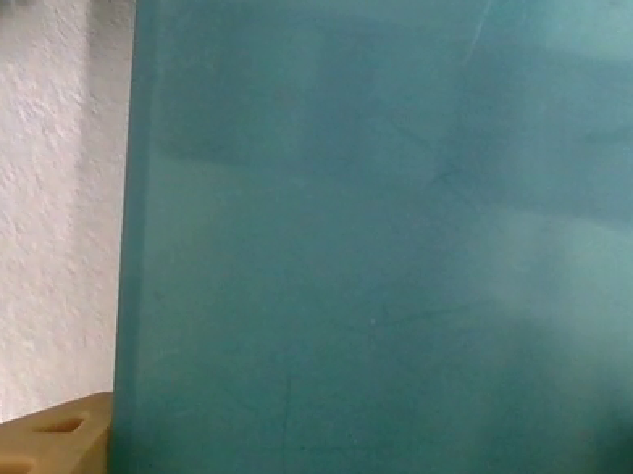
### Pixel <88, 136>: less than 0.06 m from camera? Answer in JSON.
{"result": false}

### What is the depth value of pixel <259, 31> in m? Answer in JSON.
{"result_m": 0.069}

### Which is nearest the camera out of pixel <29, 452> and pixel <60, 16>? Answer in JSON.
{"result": "pixel <29, 452>"}

